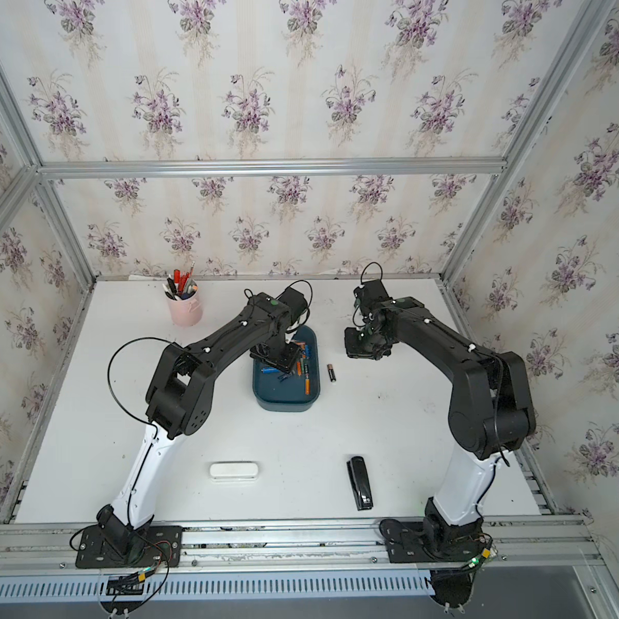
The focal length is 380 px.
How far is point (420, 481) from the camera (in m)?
0.834
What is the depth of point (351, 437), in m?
0.900
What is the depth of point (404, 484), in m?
0.830
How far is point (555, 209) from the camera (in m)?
0.861
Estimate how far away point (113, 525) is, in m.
0.641
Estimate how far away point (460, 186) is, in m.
1.040
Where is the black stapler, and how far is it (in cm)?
(359, 477), 80.7 cm
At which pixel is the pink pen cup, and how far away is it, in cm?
(189, 310), 103.9 cm
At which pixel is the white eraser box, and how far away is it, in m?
(227, 470), 0.809 m
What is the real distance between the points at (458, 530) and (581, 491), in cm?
36.7
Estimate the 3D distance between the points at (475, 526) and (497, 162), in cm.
85.3
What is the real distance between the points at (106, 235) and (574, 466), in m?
1.310
